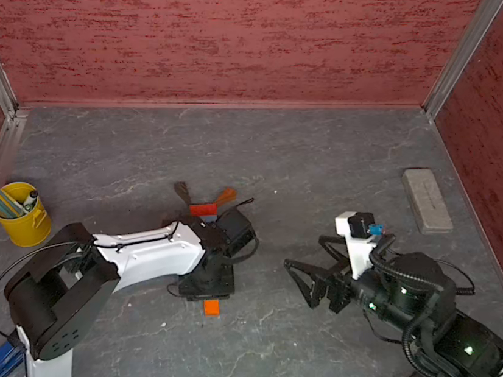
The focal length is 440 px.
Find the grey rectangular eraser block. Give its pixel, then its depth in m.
(421, 183), 1.037 m
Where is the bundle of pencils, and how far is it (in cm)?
(0, 200), 87.8 cm
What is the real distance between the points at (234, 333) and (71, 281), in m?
0.349
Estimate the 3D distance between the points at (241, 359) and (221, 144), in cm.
52.2
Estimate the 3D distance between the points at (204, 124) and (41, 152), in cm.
43.4
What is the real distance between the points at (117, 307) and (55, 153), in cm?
44.4
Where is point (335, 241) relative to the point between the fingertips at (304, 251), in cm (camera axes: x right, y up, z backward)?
5.4, 1.5, -0.4
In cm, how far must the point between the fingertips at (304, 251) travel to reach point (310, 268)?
7.8
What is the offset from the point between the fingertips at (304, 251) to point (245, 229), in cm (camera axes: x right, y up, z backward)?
-9.6, 3.3, -1.4
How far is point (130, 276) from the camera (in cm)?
53.7
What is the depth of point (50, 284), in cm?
50.6
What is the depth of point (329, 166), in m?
1.112
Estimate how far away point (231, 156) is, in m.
1.123
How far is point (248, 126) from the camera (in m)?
1.195
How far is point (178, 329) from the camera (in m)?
0.855
